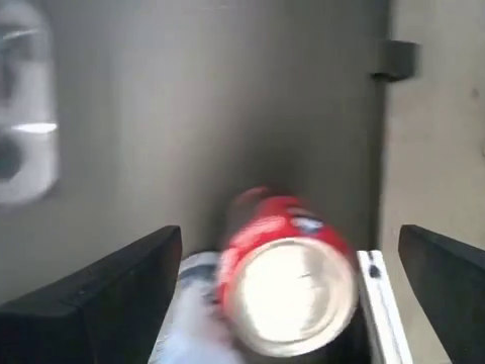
The direct distance between the loose red soda can at (286, 281) and point (72, 197) works out to 19 cm.
A straight line from point (307, 114) to point (292, 319) would be 16 cm long.
The actual distance between point (368, 245) and point (375, 160) is close to 7 cm.
